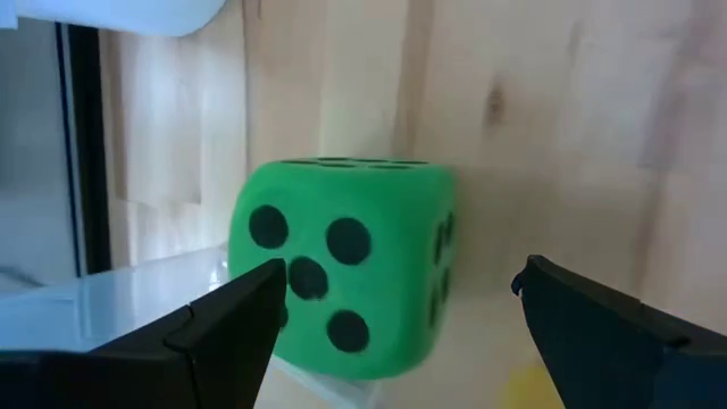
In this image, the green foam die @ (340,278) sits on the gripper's left.
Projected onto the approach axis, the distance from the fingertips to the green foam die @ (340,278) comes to 12 millimeters.
